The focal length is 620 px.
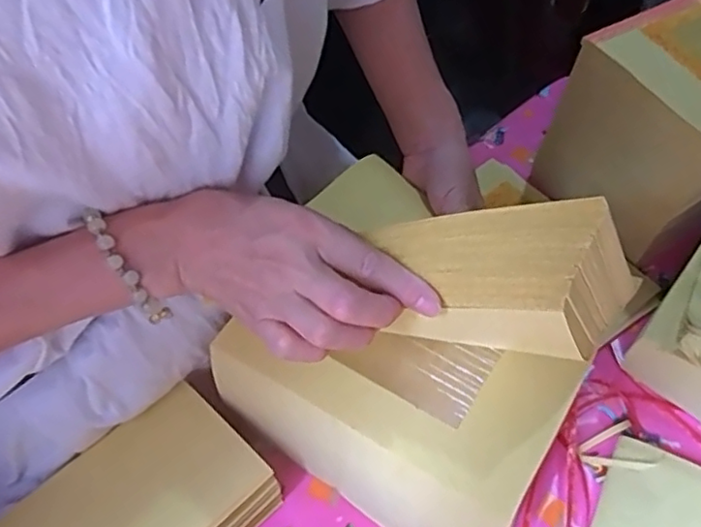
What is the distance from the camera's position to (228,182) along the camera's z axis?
366 mm

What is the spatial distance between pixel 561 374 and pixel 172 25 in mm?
307

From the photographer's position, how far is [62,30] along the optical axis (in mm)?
225

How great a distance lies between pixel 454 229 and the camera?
1.069 ft

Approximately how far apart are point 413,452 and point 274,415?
0.124m

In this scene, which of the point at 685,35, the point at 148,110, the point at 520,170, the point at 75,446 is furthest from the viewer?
the point at 520,170

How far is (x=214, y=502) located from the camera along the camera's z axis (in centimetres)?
42.3

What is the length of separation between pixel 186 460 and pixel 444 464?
7.30 inches

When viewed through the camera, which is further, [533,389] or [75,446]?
[75,446]

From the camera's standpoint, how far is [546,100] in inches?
29.71

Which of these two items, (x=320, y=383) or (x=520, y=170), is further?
(x=520, y=170)

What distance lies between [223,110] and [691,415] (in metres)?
0.447

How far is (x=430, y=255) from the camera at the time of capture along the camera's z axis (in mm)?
332

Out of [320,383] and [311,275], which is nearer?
[311,275]

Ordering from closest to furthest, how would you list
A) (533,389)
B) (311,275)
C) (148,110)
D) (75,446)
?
(148,110), (311,275), (533,389), (75,446)

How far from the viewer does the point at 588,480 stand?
0.471 metres

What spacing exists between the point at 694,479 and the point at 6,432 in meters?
0.488

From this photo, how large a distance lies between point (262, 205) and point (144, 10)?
0.420 feet

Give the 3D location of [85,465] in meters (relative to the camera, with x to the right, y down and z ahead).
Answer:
(-0.181, 0.141, 0.454)

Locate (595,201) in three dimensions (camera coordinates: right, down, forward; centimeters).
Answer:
(12.1, -3.1, 29.0)

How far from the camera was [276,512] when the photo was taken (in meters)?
0.475

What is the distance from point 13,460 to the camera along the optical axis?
44.5 cm

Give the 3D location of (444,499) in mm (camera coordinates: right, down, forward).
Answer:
(59, 145, 374)
